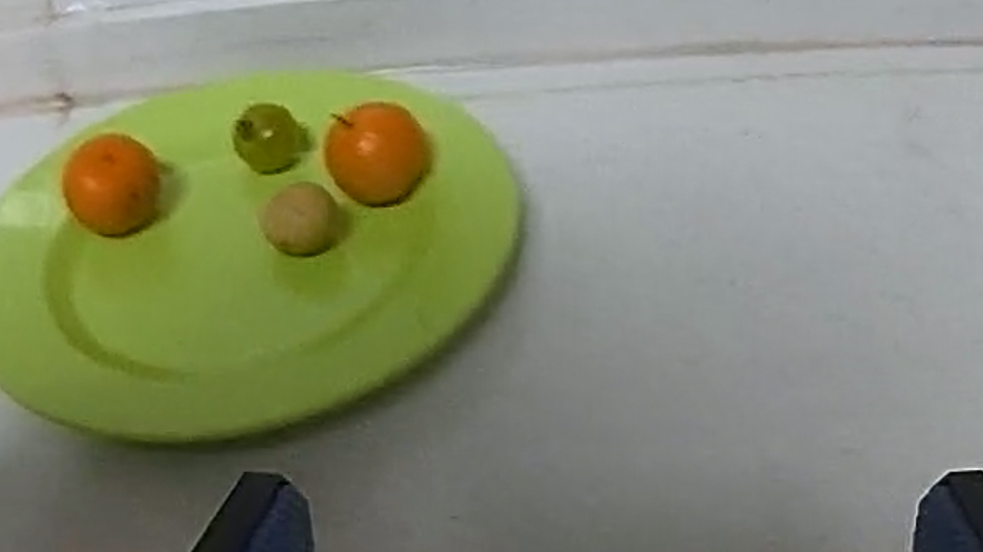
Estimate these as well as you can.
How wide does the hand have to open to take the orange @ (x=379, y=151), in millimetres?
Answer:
The orange @ (x=379, y=151): about 41mm.
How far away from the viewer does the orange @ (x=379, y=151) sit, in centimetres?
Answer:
Maybe 38cm.
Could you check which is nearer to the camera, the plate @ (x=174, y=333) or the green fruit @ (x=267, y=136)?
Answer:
The closer one is the plate.
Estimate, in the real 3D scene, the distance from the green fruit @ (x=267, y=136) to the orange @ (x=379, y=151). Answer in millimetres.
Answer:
Approximately 58mm.
